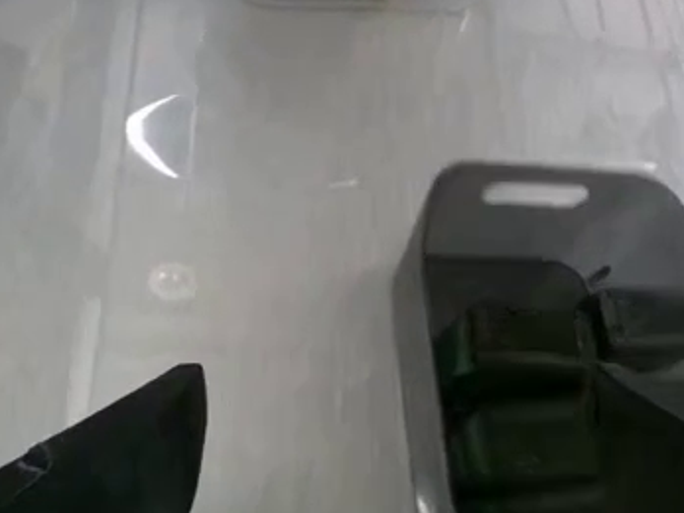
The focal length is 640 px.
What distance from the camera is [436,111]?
1.377 ft

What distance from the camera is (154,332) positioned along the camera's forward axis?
0.317m

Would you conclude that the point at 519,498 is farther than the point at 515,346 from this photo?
No

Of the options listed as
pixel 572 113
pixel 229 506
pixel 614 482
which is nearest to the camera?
pixel 614 482

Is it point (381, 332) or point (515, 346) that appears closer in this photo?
point (515, 346)

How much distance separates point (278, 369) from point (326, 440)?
0.140ft

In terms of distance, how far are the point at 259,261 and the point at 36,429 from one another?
13.4 cm

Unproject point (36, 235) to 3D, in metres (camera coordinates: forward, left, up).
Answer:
(0.325, 0.154, 0.010)

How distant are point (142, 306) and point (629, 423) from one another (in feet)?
0.888

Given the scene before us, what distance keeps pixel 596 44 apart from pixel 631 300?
27.6 centimetres

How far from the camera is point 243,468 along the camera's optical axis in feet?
0.976

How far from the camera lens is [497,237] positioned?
0.336 meters

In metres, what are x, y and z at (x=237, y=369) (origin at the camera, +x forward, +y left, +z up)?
(0.318, 0.052, -0.057)

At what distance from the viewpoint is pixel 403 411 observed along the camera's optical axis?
0.326 m

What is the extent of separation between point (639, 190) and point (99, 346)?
0.909 feet

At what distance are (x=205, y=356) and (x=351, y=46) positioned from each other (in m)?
0.229

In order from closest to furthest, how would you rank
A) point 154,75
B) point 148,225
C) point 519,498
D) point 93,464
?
point 93,464
point 519,498
point 148,225
point 154,75

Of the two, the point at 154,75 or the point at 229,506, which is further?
the point at 154,75

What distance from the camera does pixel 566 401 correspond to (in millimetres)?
255

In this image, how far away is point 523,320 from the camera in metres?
0.266

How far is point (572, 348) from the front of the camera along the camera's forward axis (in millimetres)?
266

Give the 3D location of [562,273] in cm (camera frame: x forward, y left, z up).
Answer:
(34.7, -12.0, -0.9)

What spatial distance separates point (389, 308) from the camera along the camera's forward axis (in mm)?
350
